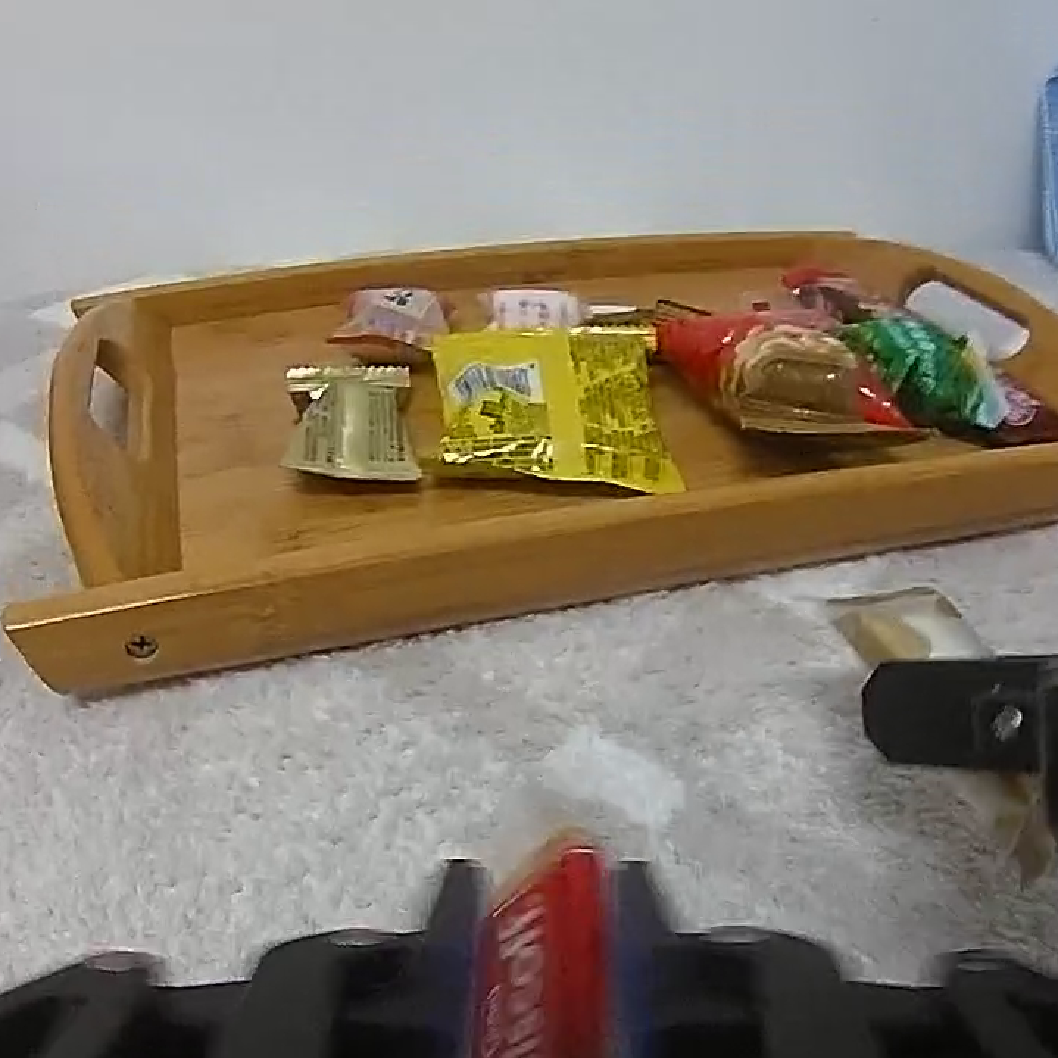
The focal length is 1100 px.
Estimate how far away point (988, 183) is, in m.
0.708
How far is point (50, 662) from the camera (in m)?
0.241
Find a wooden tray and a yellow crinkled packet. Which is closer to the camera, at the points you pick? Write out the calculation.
Wooden tray: at (153, 499), depth ~ 30.1 cm
Yellow crinkled packet: at (554, 406), depth ~ 33.7 cm
Depths: 30.1 < 33.7
Closer to the camera: wooden tray
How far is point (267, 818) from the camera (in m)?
0.228
